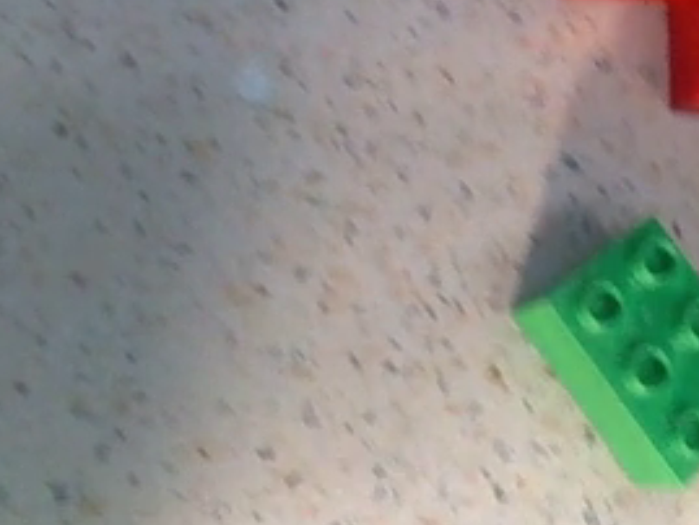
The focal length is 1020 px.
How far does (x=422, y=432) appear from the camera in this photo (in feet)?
0.68

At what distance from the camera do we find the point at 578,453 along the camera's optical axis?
0.21 metres

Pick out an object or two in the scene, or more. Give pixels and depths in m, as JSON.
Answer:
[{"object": "green brick", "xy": [650, 349], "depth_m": 0.198}]

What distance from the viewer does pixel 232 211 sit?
8.24 inches

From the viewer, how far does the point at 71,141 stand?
20.5 centimetres

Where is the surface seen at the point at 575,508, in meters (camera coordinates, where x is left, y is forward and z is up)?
(-0.048, 0.212, -0.053)

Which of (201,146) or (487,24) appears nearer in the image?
(201,146)

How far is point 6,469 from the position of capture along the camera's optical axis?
190 mm

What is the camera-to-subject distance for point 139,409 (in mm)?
197

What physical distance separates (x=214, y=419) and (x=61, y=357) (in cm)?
3.2

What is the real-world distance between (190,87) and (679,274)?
107 mm

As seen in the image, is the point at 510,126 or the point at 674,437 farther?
the point at 510,126

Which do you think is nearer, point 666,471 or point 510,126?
point 666,471

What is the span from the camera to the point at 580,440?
0.21 metres

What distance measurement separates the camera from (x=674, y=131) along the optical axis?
23.6 centimetres

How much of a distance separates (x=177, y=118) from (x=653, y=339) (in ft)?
0.35

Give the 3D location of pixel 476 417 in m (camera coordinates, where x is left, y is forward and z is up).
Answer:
(-0.027, 0.211, -0.033)

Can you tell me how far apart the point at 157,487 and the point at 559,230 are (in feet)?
0.34
